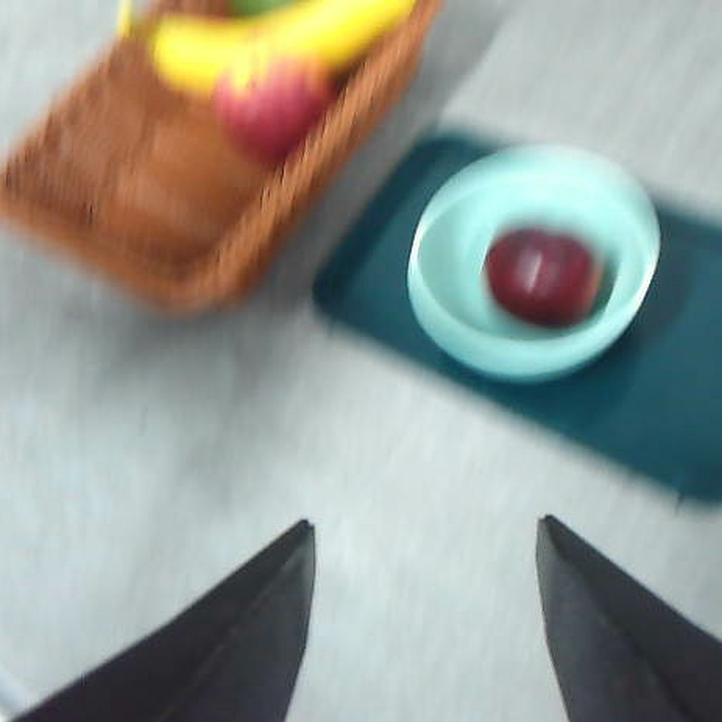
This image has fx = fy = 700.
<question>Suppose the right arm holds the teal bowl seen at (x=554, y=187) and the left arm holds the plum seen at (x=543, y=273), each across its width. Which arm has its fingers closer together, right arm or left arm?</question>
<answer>left arm</answer>
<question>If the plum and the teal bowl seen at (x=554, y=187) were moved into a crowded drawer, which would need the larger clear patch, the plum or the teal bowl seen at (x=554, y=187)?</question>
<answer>the teal bowl</answer>
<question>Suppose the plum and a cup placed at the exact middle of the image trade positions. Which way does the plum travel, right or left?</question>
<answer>left</answer>
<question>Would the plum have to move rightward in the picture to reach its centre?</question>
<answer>no</answer>
